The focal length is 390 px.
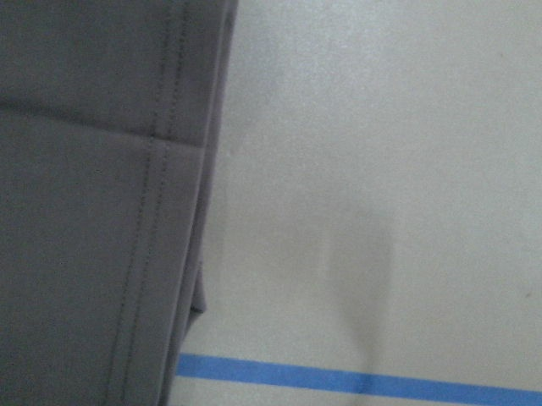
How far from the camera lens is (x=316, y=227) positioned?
17.6 cm

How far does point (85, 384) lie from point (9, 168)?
89mm

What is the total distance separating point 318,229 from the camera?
0.578 feet

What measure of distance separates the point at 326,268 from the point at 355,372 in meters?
0.051

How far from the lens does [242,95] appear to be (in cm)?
16.8

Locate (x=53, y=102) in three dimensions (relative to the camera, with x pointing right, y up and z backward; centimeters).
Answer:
(-8.5, 3.9, -15.2)

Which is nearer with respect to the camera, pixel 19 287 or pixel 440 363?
pixel 19 287

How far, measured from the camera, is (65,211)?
15.2cm

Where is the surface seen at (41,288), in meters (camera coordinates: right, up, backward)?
(-0.089, -0.034, -0.150)

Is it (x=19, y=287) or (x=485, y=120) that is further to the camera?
(x=485, y=120)

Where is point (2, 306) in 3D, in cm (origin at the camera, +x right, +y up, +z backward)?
(-10.3, -4.0, -14.8)

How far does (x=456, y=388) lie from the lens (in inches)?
7.51

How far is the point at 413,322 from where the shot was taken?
18.6 centimetres

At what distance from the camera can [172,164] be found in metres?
0.159

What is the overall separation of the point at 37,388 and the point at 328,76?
175 millimetres

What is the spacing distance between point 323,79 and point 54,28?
0.362 feet

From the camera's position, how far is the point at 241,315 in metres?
0.170

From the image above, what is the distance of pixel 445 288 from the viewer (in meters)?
0.189

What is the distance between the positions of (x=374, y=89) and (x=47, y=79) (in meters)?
0.137

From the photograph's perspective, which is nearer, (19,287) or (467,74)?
(19,287)

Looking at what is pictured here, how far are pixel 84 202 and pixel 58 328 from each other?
5.0 cm
